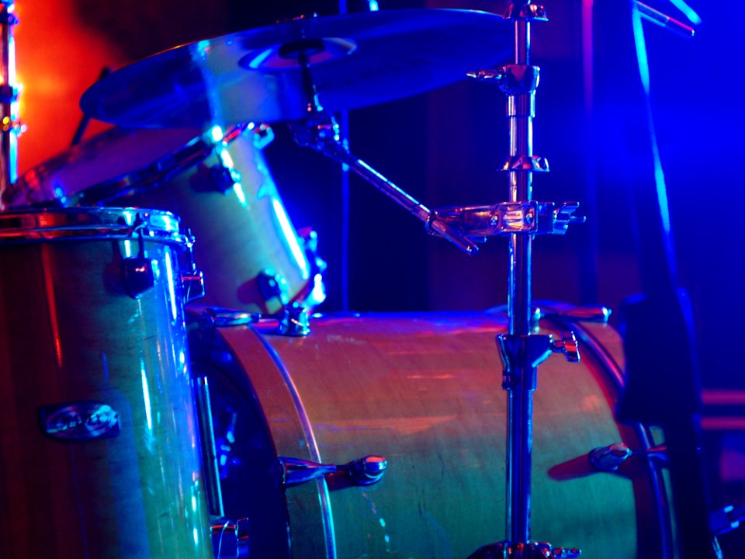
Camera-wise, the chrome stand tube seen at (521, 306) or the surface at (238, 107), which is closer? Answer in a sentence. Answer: The nearer one is the chrome stand tube seen at (521, 306).
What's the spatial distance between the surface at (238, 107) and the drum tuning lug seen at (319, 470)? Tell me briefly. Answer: ~0.5m
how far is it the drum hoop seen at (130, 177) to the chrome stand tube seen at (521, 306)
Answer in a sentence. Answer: It comes to 0.5m.
